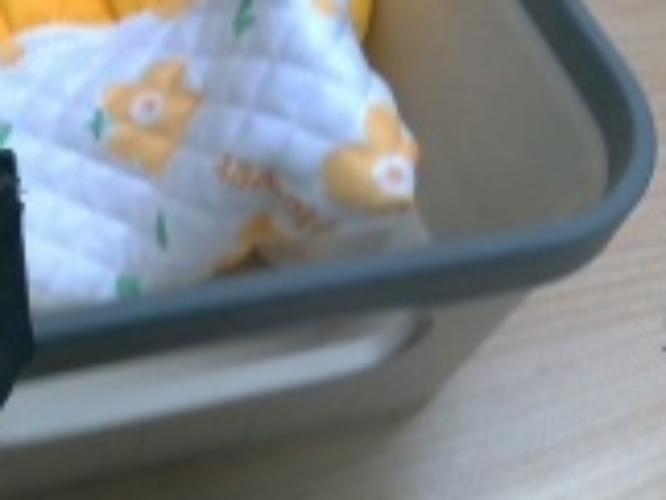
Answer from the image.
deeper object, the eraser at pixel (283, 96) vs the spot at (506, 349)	Can't see any eraser.
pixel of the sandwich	No sandwich visible.
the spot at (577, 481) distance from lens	9.2 inches.
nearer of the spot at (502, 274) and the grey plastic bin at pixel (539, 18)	The spot at (502, 274).
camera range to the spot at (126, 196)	8.4 inches.
